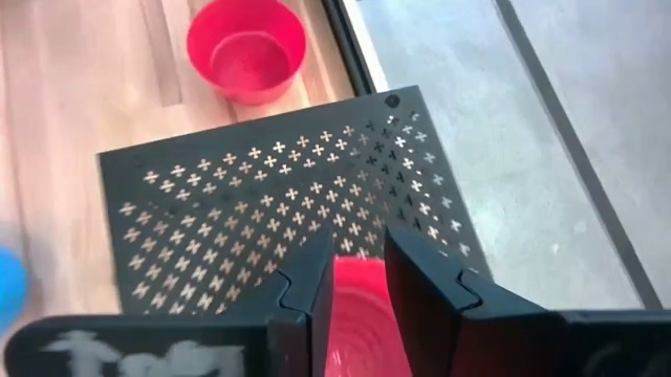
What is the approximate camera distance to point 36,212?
1.050ft

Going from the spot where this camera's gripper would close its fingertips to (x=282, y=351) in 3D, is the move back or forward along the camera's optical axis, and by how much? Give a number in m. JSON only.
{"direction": "back", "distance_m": 0.072}

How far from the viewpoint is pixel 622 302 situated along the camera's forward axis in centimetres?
127.0

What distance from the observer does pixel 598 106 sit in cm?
149.5

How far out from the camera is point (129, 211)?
202mm

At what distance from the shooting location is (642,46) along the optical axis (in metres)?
1.619

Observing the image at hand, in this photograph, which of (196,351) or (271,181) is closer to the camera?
(196,351)

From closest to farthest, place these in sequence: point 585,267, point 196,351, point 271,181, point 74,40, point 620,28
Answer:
point 196,351 → point 271,181 → point 74,40 → point 585,267 → point 620,28

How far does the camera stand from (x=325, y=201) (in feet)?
0.713

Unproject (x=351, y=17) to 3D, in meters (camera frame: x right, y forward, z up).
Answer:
(0.021, 0.405, 0.202)

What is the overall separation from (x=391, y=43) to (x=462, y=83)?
0.343m

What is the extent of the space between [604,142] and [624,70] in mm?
416

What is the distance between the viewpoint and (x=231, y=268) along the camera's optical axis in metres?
0.200

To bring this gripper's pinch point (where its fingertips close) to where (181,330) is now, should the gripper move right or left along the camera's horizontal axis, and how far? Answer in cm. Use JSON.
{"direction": "left", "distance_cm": 2.6}

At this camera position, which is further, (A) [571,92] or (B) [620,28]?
(B) [620,28]

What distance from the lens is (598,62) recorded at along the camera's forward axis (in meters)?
1.562

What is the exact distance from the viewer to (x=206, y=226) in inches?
8.06

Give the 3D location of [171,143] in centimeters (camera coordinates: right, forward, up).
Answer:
(-10.3, 21.5, 2.7)

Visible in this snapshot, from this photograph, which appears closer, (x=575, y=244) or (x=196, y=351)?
(x=196, y=351)

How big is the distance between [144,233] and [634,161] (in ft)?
6.133

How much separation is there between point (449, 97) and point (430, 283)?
1.455 m

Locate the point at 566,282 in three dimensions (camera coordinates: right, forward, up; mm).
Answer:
(862, 1255, -354)

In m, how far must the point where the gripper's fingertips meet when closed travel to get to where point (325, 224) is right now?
0.106

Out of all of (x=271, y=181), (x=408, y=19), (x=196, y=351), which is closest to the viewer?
(x=196, y=351)

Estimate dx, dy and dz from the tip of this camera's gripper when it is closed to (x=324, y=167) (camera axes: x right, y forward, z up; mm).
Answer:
(-17, 114, 32)

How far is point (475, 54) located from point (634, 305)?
1.164m

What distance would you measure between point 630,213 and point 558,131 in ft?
1.418
